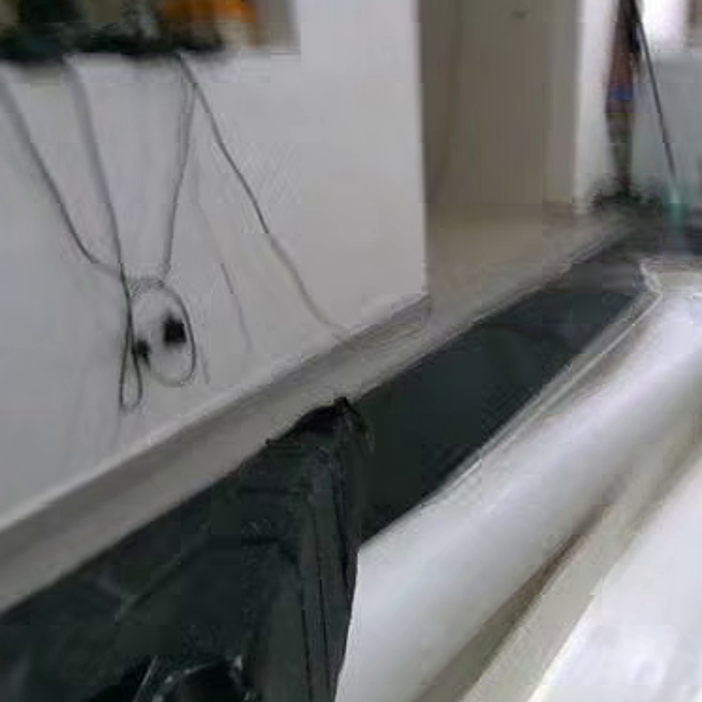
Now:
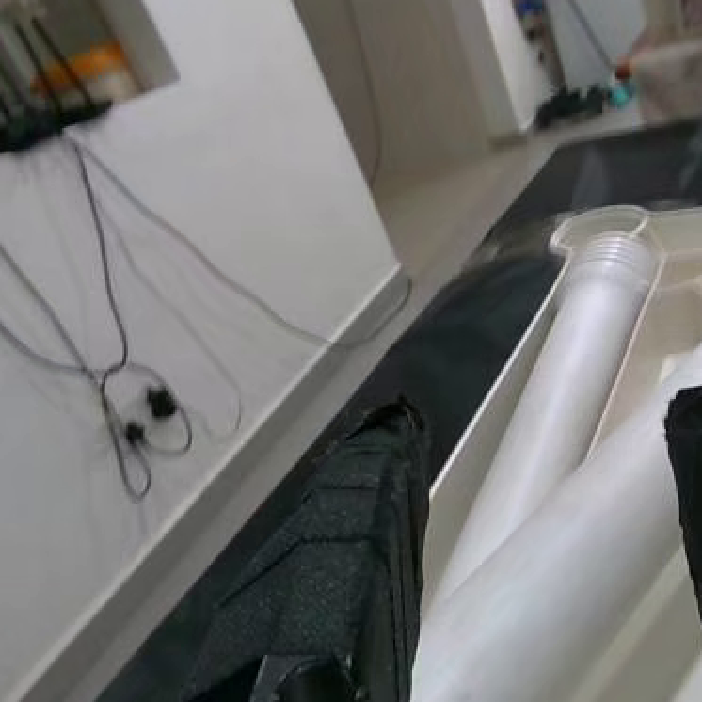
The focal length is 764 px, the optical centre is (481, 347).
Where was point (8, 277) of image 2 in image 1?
[87, 168]
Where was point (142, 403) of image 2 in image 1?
[158, 326]
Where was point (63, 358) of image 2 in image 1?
[106, 258]
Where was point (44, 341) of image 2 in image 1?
[95, 237]
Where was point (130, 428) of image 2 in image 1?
[140, 344]
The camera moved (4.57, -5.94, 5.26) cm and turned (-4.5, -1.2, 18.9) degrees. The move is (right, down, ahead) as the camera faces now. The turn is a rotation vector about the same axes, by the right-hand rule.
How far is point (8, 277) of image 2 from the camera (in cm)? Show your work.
Match in image 1: (87, 168)
Lens distortion: small
Without the rotation = (87, 168) rotated by (4.5, 1.2, -18.9) degrees = (55, 244)
Shift in x = 55 - 8 = 47 px
Pixels from centre = 55 - 481 = -426 px
Depth = (focal length * move right - pixels from centre * move ahead) / shift = (764 * 4.57 - (-426) * 5.26) / 47 = (3491.48 - (-2240.76)) / 47 = 5732.24 / 47 = 122.0 cm
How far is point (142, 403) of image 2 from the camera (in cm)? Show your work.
Match in image 1: (158, 326)
Lens distortion: small
Without the rotation = (158, 326) rotated by (4.5, 1.2, -18.9) degrees = (177, 370)
Shift in x = 177 - 142 = 35 px
Pixels from centre = 177 - 481 = -304 px
Depth = (focal length * move right - pixels from centre * move ahead) / shift = (764 * 4.57 - (-304) * 5.26) / 35 = (3491.48 - (-1599.04)) / 35 = 5090.52 / 35 = 145.4 cm
